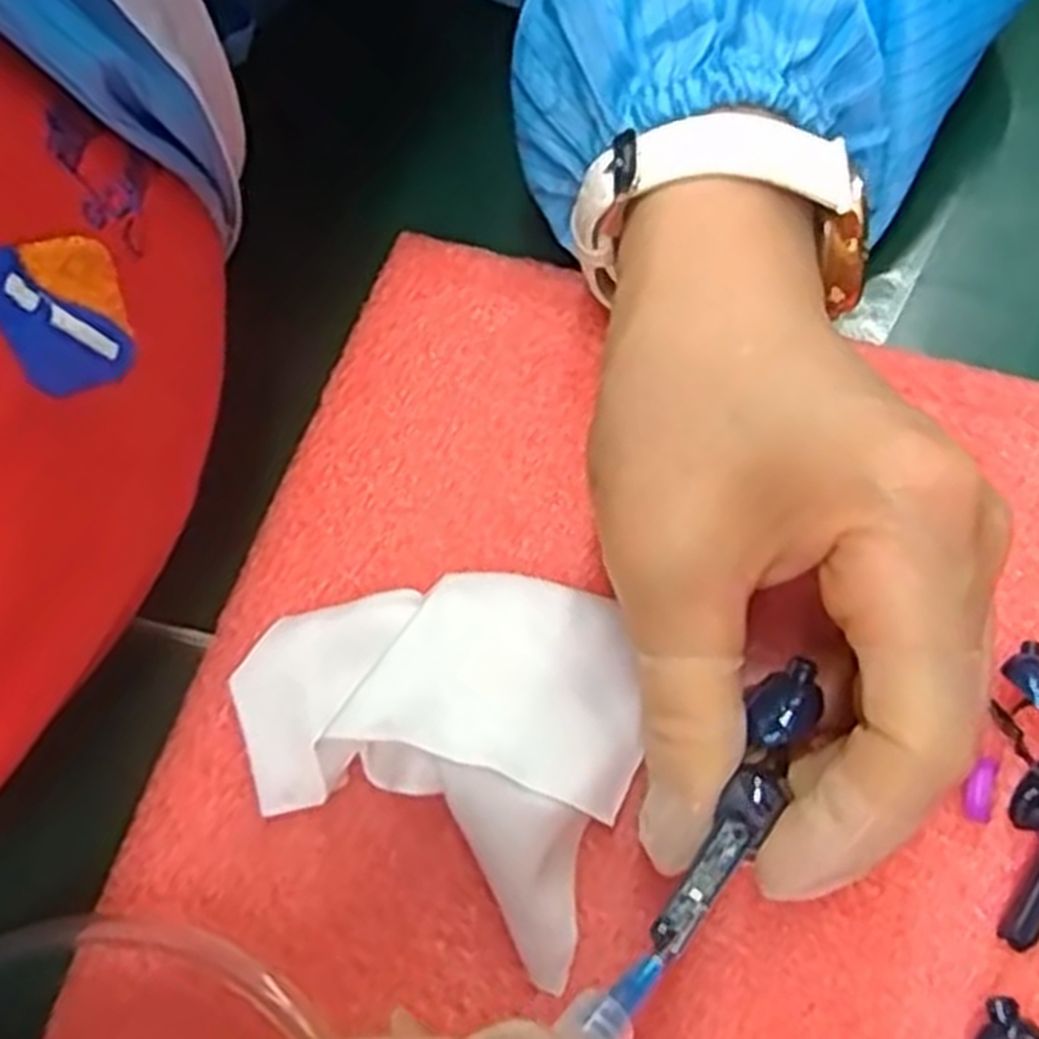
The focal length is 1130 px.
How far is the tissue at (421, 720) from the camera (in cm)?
22.1
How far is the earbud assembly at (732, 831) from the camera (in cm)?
19.8
